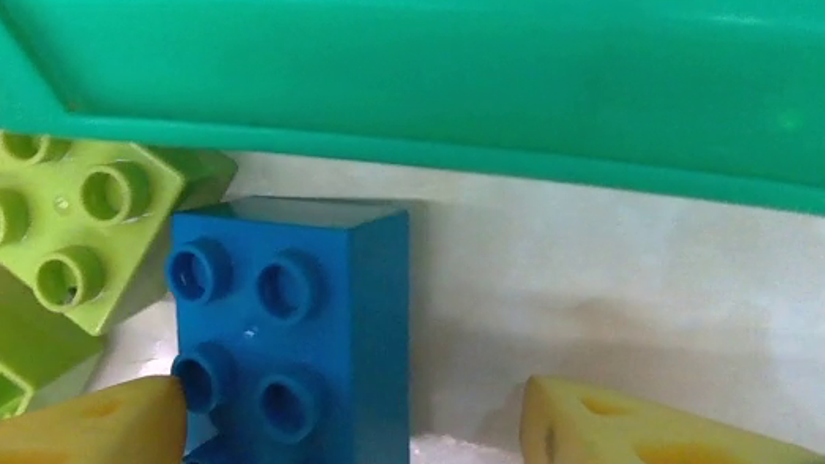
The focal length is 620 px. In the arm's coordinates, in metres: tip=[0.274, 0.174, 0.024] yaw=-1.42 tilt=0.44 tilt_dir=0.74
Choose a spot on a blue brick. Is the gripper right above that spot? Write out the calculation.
Blue brick: pixel (289, 288)
Going straight down, the gripper lands at: (354, 406)
Error right in the image ≈ -0.008 m
Error up in the image ≈ 0.019 m
Image right, in the arm's axes = (cos(yaw), sin(yaw)) = (cos(-1.42), sin(-1.42)) = (0.150, -0.989)
Image up, in the arm's axes = (-sin(yaw), cos(yaw)) = (0.989, 0.150)
Move = error right × image right + error up × image up = -0.008 × (0.150, -0.989) + 0.019 × (0.989, 0.150) = (0.018, 0.011) m
New position = tip + move = (0.274, 0.174) + (0.018, 0.011) = (0.292, 0.185) m
Distance to move = √(0.018² + 0.011²) = 0.021 m
Lined up (within 0.02 m)? 0.021 ≥ 0.02, so no
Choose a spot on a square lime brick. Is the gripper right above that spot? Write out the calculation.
Square lime brick: pixel (71, 213)
Going straight down, the gripper lands at: (354, 406)
Error right in the image ≈ -0.044 m
Error up in the image ≈ 0.029 m
Image right, in the arm's axes = (cos(yaw), sin(yaw)) = (cos(-1.42), sin(-1.42)) = (0.150, -0.989)
Image up, in the arm's axes = (-sin(yaw), cos(yaw)) = (0.989, 0.150)
Move = error right × image right + error up × image up = -0.044 × (0.150, -0.989) + 0.029 × (0.989, 0.150) = (0.022, 0.048) m
New position = tip + move = (0.274, 0.174) + (0.022, 0.048) = (0.296, 0.222) m
Distance to move = √(0.022² + 0.048²) = 0.053 m
Lined up (within 0.02 m)? 0.053 ≥ 0.02, so no
